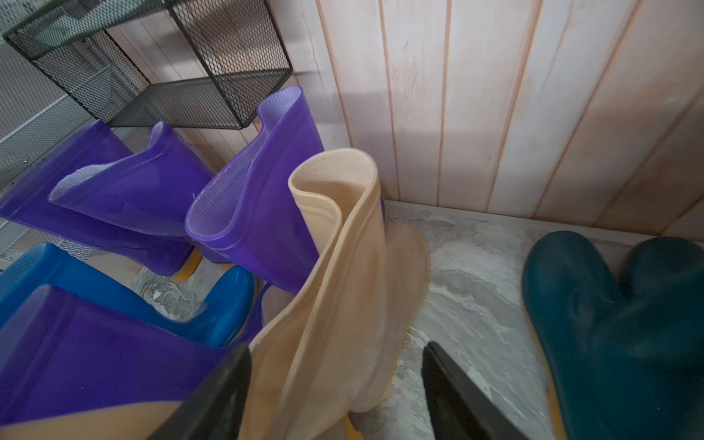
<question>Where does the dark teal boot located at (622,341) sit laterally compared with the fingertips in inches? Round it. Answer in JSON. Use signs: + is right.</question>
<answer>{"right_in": 9}</answer>
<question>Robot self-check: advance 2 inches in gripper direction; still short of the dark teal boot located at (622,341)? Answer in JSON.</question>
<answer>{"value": true}</answer>
